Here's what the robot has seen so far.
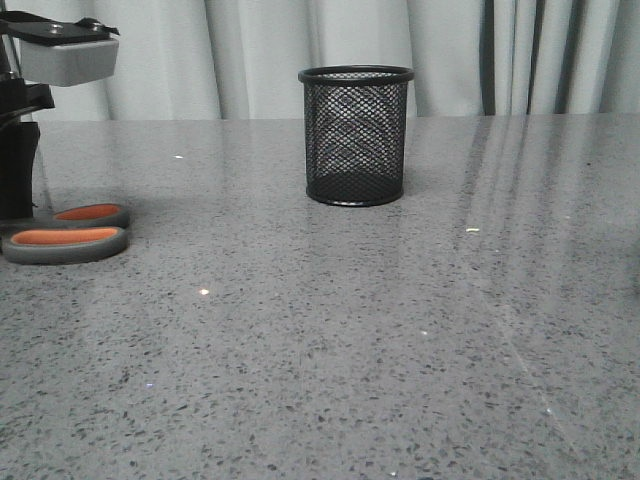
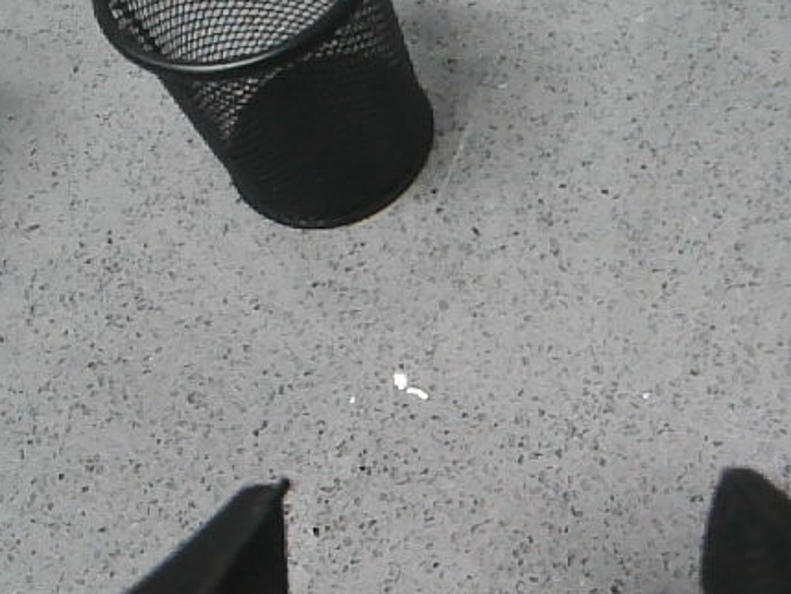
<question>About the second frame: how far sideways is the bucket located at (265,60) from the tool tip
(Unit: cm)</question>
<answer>6.4 cm to the left</answer>
